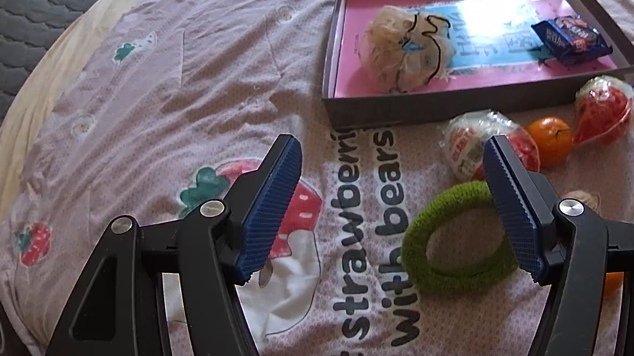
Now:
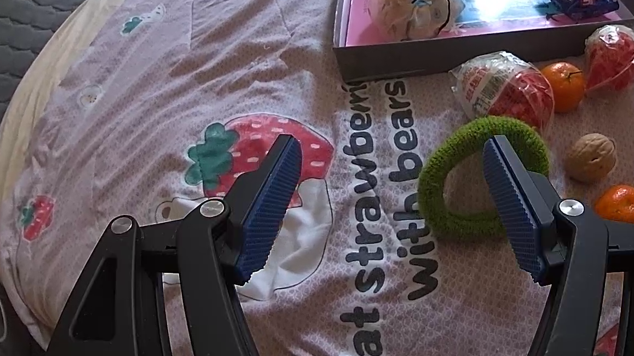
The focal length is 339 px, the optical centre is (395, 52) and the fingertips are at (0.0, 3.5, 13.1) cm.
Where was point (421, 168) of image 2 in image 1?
[406, 224]
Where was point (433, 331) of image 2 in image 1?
out of view
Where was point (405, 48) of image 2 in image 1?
[394, 100]
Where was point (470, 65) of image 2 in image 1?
[457, 125]
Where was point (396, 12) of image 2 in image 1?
[386, 58]
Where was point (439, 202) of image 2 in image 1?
[422, 260]
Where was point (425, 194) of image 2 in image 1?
[408, 255]
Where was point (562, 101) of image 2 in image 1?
[548, 158]
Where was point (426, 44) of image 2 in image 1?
[414, 97]
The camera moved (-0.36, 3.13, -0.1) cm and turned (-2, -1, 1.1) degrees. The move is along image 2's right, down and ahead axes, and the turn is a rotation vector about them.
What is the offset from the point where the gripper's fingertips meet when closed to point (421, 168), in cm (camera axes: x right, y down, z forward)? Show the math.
Same point in image 1: (406, 224)
Lens distortion: too large to triangulate
Depth by eye ≈ 21.1 cm
Right of the camera ≈ 1.7 cm
Down from the camera ≈ 7.5 cm
From the fingertips = (right, down, depth) - fingertips = (1.7, 7.5, 21.1) - (0.0, 3.5, 13.1) = (1.7, 4.0, 8.0) cm
Would the fingertips close on that exact spot? no
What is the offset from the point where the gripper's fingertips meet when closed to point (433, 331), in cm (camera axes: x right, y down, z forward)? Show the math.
Same point in image 1: out of view, so can't triangulate
Depth by eye ≈ 13.7 cm
Right of the camera ≈ 2.1 cm
Down from the camera ≈ 15.2 cm
From the fingertips = (right, down, depth) - fingertips = (2.1, 15.2, 13.7) - (0.0, 3.5, 13.1) = (2.1, 11.7, 0.6) cm
Would the fingertips close on that exact spot? no
